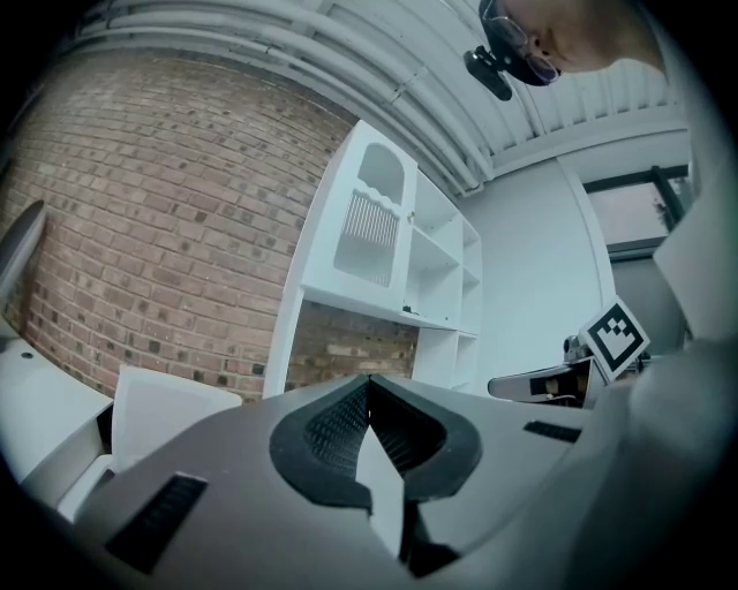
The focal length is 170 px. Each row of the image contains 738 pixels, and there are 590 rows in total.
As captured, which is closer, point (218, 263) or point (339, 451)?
point (339, 451)

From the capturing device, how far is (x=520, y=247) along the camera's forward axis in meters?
1.038

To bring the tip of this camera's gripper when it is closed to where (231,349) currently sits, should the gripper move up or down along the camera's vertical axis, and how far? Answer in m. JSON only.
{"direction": "down", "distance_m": 0.147}

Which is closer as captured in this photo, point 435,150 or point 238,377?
point 238,377

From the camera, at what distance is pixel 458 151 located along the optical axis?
4.156ft

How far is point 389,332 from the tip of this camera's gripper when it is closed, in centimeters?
82.8

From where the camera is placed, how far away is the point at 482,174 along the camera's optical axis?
123.9cm

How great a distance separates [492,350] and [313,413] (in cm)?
133.9

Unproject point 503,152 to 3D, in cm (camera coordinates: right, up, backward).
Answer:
(129.5, 133.4, -114.3)

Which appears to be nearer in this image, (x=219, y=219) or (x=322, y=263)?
(x=322, y=263)

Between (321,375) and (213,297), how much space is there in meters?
0.503

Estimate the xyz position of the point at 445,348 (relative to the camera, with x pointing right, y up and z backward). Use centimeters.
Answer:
(37.0, -27.2, -76.7)

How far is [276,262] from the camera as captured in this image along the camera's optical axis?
60.8cm

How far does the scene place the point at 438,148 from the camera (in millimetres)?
1034

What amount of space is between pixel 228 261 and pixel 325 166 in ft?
2.096

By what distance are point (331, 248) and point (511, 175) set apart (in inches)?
75.22

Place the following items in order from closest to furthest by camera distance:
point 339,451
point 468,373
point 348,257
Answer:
point 339,451 < point 348,257 < point 468,373

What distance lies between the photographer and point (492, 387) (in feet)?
0.576

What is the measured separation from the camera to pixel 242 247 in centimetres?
53.7

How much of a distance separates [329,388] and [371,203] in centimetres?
51.1

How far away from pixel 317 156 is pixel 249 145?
32.9cm

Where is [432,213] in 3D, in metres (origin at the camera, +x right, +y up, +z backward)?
(0.374, 0.450, -0.920)

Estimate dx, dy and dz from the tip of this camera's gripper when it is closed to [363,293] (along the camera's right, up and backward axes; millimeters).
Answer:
(-19, 49, -327)

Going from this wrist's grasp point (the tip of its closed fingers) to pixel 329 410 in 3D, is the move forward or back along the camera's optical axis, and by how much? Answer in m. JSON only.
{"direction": "back", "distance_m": 0.041}

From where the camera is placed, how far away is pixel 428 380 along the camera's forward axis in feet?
2.601

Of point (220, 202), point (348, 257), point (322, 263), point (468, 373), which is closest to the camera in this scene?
point (322, 263)

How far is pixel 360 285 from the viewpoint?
432mm
